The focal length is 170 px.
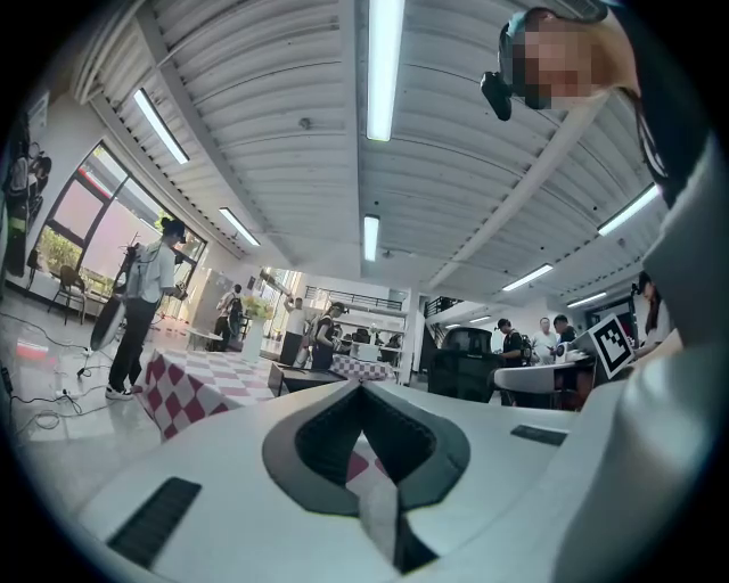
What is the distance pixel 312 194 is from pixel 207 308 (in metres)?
3.698

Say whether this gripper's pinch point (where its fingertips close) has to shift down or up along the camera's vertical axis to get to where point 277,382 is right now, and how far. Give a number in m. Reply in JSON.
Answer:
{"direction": "down", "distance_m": 0.226}

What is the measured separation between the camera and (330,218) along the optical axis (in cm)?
282.0

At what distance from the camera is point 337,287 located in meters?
4.609

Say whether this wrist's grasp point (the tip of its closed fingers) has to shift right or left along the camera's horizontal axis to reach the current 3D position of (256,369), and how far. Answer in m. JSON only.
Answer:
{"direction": "left", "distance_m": 0.493}

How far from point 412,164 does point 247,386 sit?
2.335 metres

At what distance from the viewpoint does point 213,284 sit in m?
3.446

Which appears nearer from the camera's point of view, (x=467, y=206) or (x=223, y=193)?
(x=467, y=206)

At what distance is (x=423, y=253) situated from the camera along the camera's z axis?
3.328 m

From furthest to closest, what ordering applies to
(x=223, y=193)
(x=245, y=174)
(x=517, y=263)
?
(x=517, y=263) → (x=223, y=193) → (x=245, y=174)

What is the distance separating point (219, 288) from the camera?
3.628 m

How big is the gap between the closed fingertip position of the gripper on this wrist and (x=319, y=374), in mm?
599

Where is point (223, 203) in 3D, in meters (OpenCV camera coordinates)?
(-2.814, -1.760, 2.628)

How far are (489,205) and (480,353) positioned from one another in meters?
2.102

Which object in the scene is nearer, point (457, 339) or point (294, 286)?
point (457, 339)

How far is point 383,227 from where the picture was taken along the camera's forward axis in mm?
2842

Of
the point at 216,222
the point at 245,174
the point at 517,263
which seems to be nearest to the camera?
the point at 245,174

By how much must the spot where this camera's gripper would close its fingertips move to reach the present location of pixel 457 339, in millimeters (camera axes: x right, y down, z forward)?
(584, 260, 898)

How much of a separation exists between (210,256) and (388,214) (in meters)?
4.315

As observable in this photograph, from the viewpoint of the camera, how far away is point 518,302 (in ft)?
13.635

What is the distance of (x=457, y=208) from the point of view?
2.122 m

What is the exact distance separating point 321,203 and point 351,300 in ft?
8.743

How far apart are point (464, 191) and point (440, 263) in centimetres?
186.4

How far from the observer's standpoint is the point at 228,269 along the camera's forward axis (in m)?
3.991

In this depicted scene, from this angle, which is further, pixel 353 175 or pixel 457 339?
pixel 353 175

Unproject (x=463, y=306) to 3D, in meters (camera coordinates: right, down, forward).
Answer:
(2.872, 0.457, 4.648)

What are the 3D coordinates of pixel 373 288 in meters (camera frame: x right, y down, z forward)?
(0.214, -0.074, 4.684)
